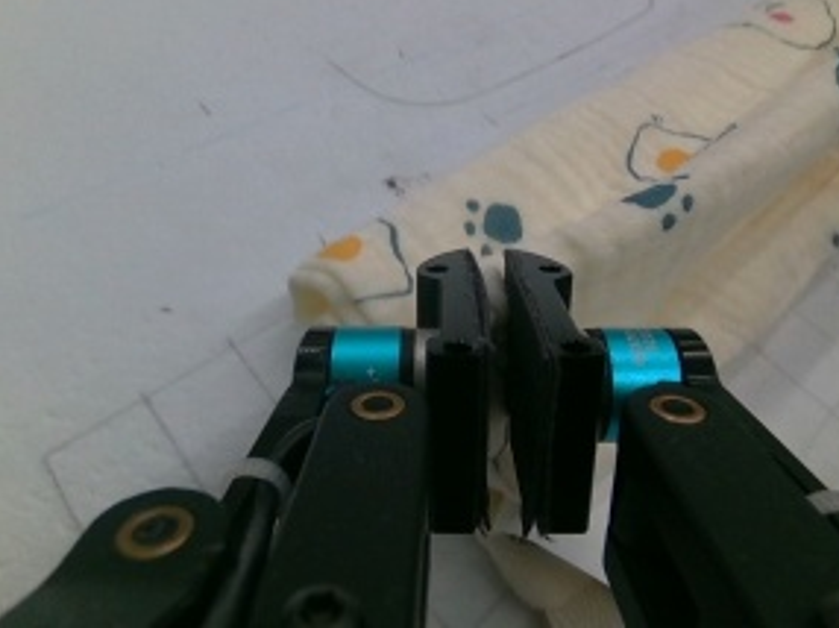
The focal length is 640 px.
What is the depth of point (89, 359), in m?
0.129
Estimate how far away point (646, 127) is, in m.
0.174
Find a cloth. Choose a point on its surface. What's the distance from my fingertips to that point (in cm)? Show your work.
Where the fingertips would meet: at (480, 318), depth: about 11.4 cm
Cloth: at (711, 174), depth: about 14.9 cm
Forward = object depth - fingertip depth = 14.9 - 11.4 = 3.5 cm
Right of the fingertips: about 5.8 cm
Down from the fingertips: about -3.1 cm
Distance = sqrt(forward^2 + right^2 + down^2) = sqrt(3.5^2 + 5.8^2 + (-3.1)^2) = 7.4 cm
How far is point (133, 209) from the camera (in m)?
0.153
